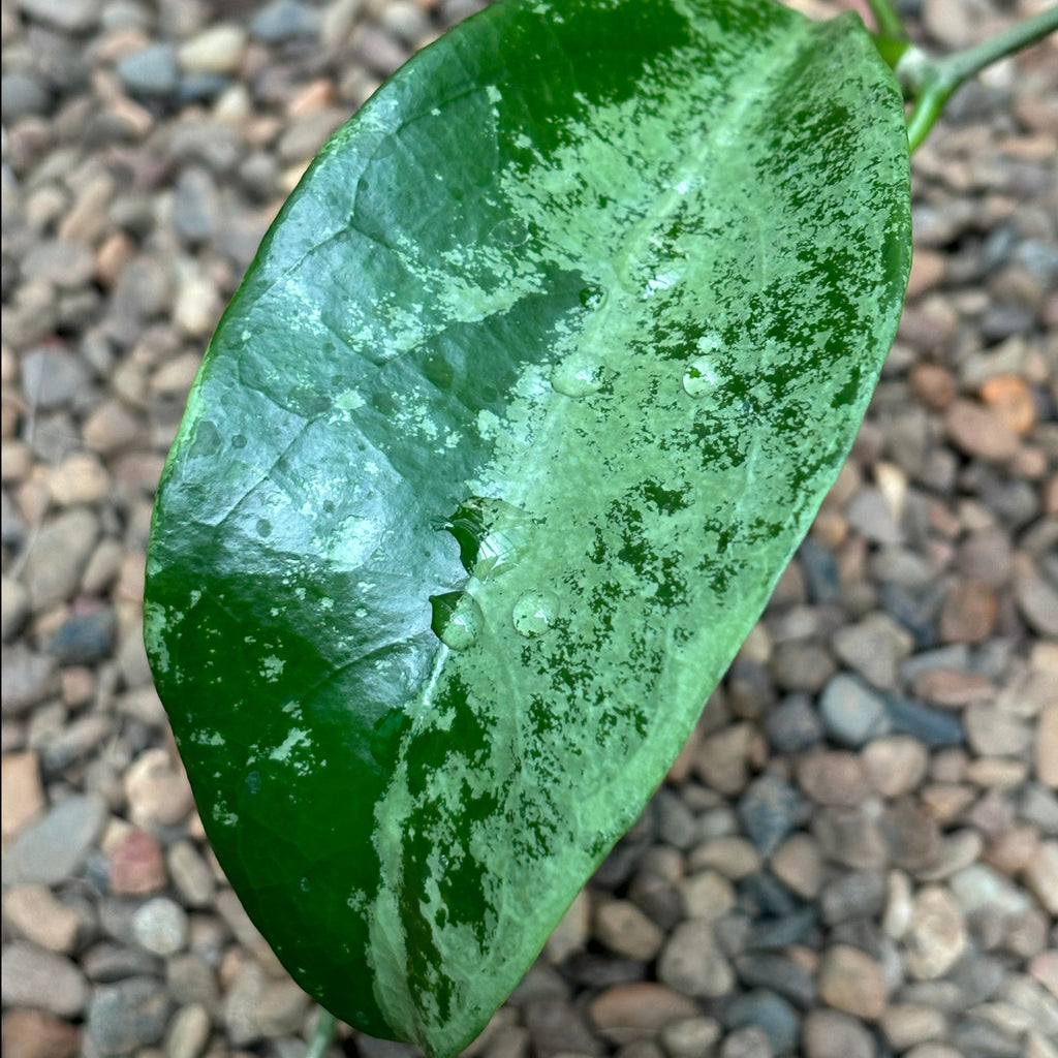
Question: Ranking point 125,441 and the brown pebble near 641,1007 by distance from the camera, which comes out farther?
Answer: I think point 125,441.

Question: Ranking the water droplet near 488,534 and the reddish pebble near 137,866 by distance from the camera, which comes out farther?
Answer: I think the reddish pebble.

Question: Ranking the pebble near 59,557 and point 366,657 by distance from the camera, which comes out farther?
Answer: I think the pebble near 59,557.

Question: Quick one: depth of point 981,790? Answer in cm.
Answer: Roughly 23.8 centimetres.

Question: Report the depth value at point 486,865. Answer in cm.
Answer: 16.3 centimetres.

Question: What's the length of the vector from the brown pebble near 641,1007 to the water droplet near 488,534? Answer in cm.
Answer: 8.3 centimetres

